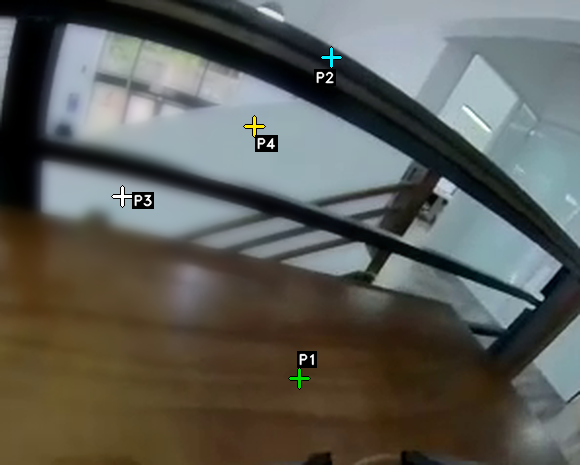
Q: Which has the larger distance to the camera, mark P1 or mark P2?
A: mark P2
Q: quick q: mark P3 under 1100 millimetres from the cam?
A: no
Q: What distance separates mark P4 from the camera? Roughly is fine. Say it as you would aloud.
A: one thousand eight hundred fifty-one millimetres
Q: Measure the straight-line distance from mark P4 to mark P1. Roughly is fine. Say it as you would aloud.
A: one thousand seven hundred eighty-six millimetres
